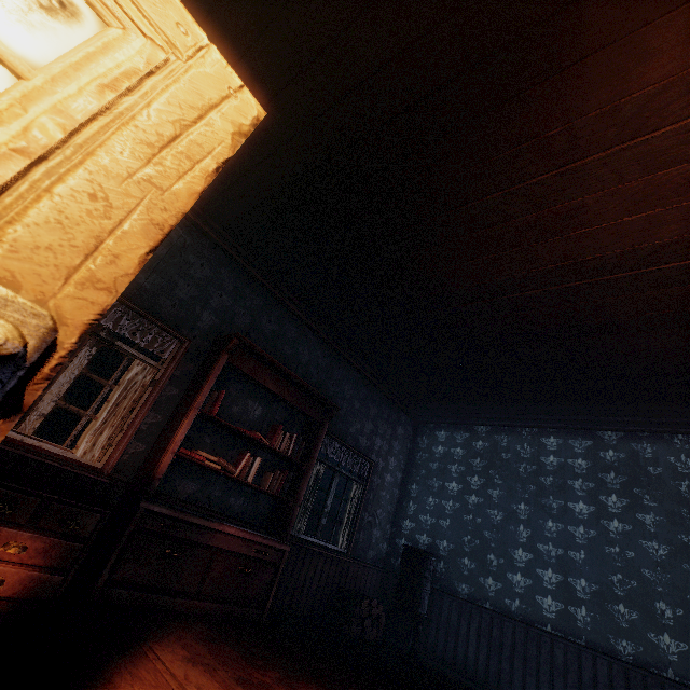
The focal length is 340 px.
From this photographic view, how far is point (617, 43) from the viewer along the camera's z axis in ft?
6.74

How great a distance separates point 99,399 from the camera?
136 inches

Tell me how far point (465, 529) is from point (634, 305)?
4.38m

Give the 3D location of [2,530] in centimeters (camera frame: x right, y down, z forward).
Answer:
(-231, 126, 233)

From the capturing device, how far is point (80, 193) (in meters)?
0.80

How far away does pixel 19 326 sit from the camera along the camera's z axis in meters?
0.67

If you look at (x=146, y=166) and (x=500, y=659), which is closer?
(x=146, y=166)

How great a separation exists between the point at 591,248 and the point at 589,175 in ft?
2.50

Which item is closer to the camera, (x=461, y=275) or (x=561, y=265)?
(x=561, y=265)

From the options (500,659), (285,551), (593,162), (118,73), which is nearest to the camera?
(118,73)

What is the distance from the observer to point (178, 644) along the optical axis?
259cm

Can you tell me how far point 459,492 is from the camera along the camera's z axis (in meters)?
6.32

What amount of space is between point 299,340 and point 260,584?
10.6 feet

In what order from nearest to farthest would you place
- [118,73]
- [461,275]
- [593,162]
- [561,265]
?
[118,73], [593,162], [561,265], [461,275]

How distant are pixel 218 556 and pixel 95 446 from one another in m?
1.68

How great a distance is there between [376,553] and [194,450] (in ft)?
13.9

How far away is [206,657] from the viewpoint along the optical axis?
8.44 ft

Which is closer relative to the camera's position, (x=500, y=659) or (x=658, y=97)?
(x=658, y=97)

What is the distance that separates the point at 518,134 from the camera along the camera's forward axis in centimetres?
260

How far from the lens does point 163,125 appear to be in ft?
3.15

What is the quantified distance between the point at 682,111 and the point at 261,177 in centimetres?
339

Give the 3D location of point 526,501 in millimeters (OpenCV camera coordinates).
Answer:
(2950, 2547, 5602)

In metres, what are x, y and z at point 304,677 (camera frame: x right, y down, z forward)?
(-0.33, 2.74, 2.84)
